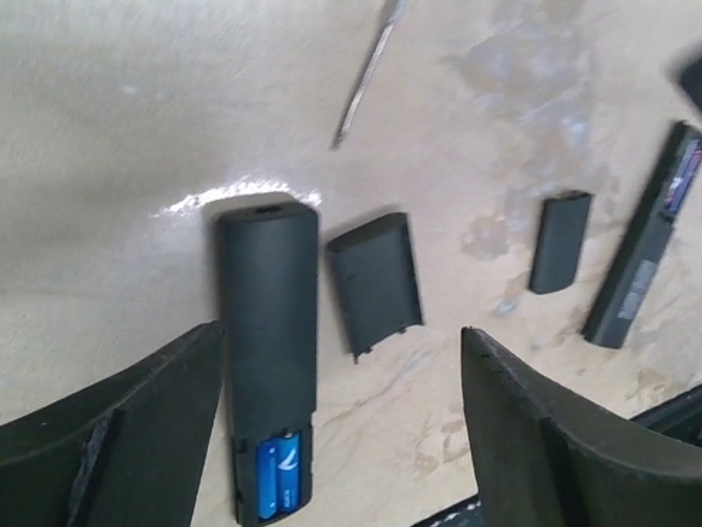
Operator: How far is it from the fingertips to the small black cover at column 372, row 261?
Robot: 0.090 m
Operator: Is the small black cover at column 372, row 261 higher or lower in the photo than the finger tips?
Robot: higher
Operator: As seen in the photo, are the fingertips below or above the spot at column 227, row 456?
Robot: above
